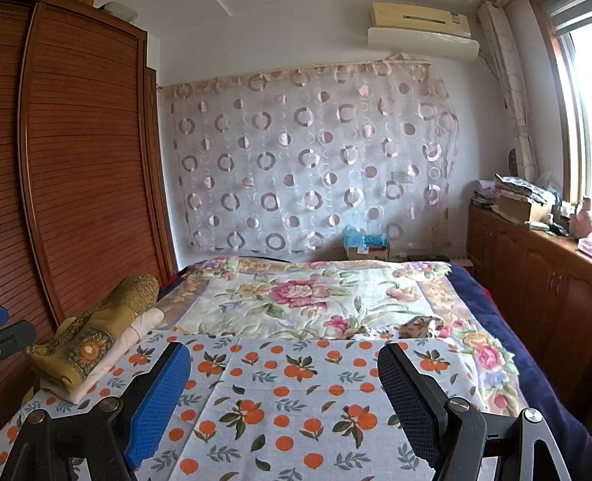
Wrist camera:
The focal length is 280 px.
Does the folded yellow-brown garment at <102, 340> or pixel <78, 253> sit farther from the camera?
Pixel <78, 253>
Pixel <421, 365> is how far from the camera in mm?
362 millimetres
For this image, determine the depth of pixel <464, 209>. Give it in mm.
1907 millimetres
